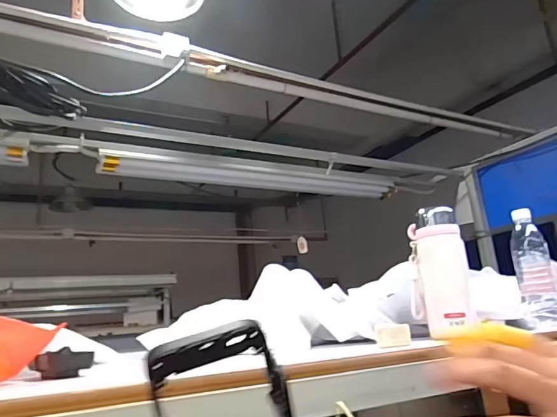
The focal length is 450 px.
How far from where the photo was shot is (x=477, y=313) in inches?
28.66

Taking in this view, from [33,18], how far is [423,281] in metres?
1.391

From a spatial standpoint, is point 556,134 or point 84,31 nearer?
point 84,31

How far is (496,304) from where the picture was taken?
76.6 centimetres

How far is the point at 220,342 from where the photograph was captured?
0.276m

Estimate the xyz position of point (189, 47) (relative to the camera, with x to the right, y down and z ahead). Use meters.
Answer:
(-0.329, -0.591, 1.668)

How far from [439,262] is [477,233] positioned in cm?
160.5

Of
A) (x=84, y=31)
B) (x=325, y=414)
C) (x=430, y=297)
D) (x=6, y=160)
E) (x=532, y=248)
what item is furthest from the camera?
(x=84, y=31)

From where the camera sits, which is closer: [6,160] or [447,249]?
[447,249]

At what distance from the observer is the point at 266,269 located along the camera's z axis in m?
0.824

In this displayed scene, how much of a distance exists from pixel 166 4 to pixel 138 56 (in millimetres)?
246

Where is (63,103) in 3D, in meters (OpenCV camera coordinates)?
(-0.551, -0.268, 1.159)

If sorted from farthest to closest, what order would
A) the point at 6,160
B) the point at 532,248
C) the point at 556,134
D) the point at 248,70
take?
the point at 556,134
the point at 248,70
the point at 6,160
the point at 532,248

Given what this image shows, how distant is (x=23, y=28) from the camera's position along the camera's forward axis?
1401 millimetres

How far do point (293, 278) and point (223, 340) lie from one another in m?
0.551

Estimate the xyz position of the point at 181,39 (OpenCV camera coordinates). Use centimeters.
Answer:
(-36.2, -63.0, 169.1)

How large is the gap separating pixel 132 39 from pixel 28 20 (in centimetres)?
33.2

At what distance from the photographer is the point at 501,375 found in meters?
0.254

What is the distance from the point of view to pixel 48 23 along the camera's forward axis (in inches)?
56.51

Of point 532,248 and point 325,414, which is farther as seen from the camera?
point 532,248

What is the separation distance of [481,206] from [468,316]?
1676mm

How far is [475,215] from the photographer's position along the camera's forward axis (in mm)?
2194

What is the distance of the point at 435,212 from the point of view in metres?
0.744
